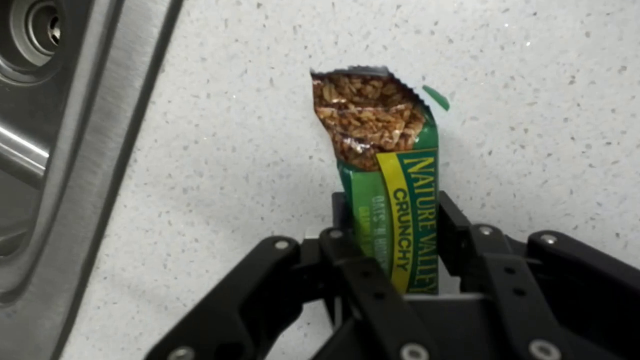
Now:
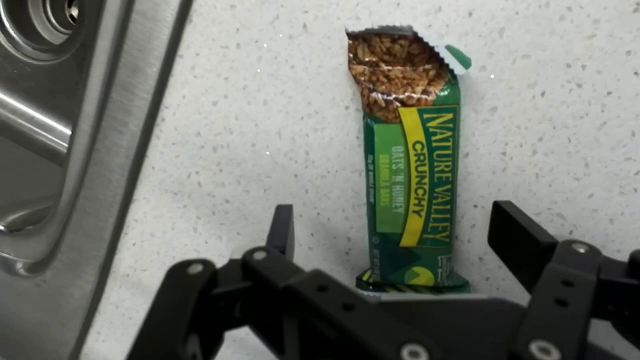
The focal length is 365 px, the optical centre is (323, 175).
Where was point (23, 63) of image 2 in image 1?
[3, 84]
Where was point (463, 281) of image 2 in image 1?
hidden
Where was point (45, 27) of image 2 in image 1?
[27, 48]
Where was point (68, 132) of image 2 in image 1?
[45, 154]
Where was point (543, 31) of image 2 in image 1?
[507, 80]
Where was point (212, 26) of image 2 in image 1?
[191, 64]
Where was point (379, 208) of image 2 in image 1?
hidden
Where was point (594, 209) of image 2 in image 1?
hidden
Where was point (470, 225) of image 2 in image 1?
hidden
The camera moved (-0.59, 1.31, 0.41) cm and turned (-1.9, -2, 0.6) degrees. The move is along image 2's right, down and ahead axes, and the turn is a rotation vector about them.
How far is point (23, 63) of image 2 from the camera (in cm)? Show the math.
In image 1: (3, 84)
Lens distortion: small
Without the rotation = (3, 84) rotated by (1.9, 2, -0.6) degrees = (21, 77)
Disparity in y = 77 - 63 = 14 px
Pixels from centre = 77 - 175 = -98 px
Depth = (focal length · move down - pixels from centre · move ahead) / disparity = (365 · 1.31 - (-98) · 0.41) / 14 = (478.15 - (-40.18)) / 14 = 518.33 / 14 = 37.0 cm
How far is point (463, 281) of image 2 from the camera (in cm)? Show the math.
In image 1: hidden, so can't triangulate
Depth ≈ 18.5 cm
